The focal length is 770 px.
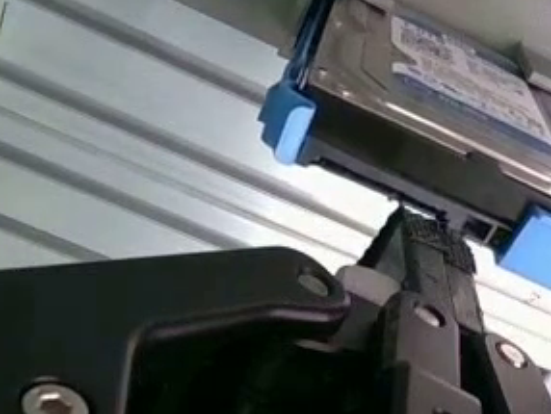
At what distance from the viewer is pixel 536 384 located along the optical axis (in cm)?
11.5

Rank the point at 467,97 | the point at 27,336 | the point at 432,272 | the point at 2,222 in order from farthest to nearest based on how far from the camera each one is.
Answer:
the point at 2,222 > the point at 467,97 > the point at 432,272 > the point at 27,336

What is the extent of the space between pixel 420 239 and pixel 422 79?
9.3 cm

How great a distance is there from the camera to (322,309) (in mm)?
106

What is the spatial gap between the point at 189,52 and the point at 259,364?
10.84 inches

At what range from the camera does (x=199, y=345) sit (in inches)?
3.73

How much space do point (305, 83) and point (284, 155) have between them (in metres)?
0.02

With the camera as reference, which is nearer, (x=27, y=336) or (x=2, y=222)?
(x=27, y=336)

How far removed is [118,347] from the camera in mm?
82

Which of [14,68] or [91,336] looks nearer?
[91,336]

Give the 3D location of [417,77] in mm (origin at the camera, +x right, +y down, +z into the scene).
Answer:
(43, -39, 236)

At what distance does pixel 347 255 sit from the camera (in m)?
0.40

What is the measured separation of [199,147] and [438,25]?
0.418ft

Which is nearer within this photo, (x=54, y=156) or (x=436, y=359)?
(x=436, y=359)

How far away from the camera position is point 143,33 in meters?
0.36

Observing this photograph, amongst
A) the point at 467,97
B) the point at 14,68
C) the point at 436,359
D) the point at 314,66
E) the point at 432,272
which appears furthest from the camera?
the point at 14,68

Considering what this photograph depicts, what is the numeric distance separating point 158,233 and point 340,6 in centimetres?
17.6

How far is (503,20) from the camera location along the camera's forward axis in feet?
1.06

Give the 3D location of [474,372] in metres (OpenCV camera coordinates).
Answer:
(0.032, 0.026, 0.117)

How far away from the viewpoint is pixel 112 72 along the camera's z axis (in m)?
0.37

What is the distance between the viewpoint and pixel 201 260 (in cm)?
10.4

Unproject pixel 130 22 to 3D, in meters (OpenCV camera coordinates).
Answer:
(-0.063, -0.080, 0.359)

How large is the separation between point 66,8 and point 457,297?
277 millimetres
